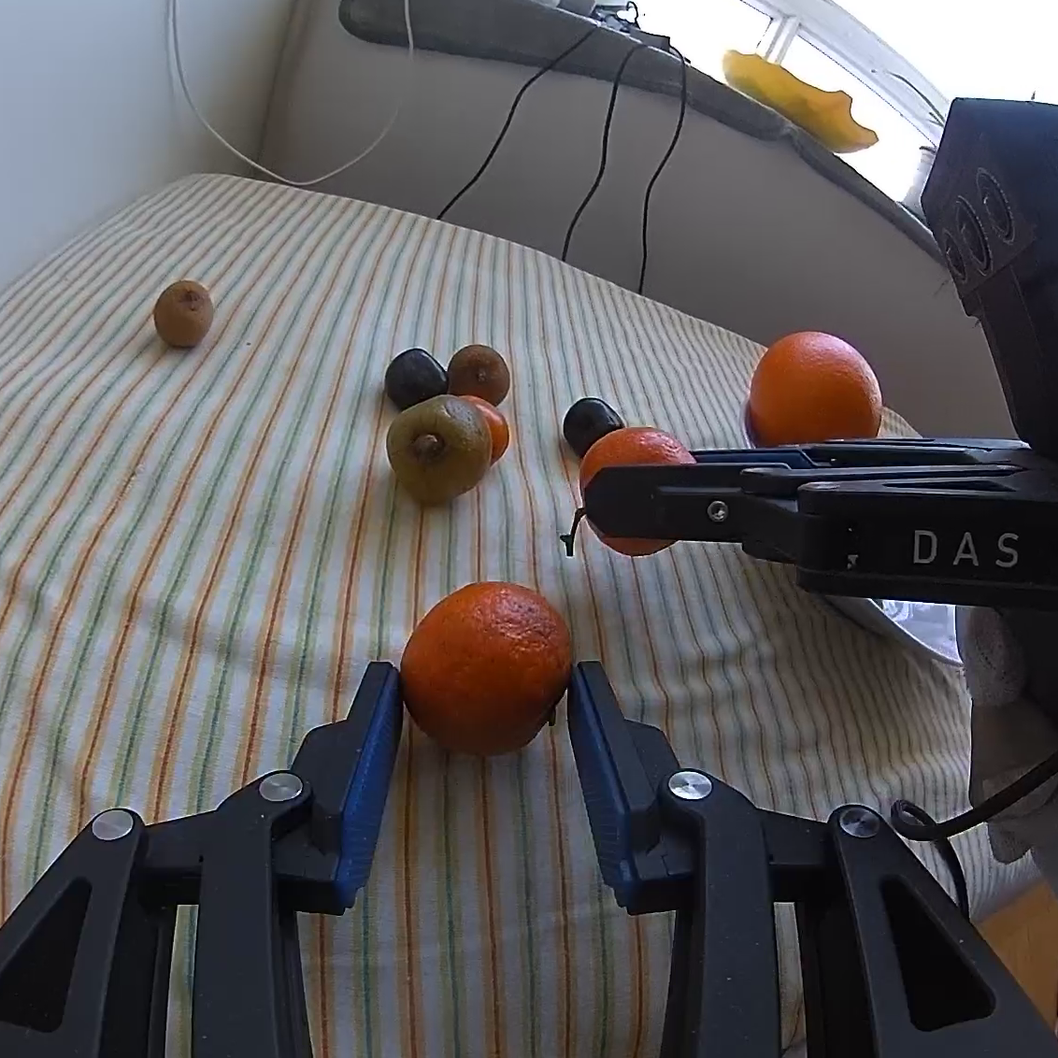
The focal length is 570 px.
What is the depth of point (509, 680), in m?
0.109
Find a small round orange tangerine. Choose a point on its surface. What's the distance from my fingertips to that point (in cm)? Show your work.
Where the fingertips would meet: at (484, 676), depth ≈ 13.1 cm
Small round orange tangerine: at (488, 666), depth ≈ 10.9 cm
Forward = object depth − fingertip depth = 10.9 − 13.1 = -2.2 cm
Right of the fingertips ≈ 0.1 cm
Down from the fingertips ≈ -0.8 cm
Total distance = √(forward² + right² + down²) = √((-2.2)² + 0.1² + (-0.8)²) = 2.3 cm
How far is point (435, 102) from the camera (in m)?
0.396
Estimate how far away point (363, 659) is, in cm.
13.5
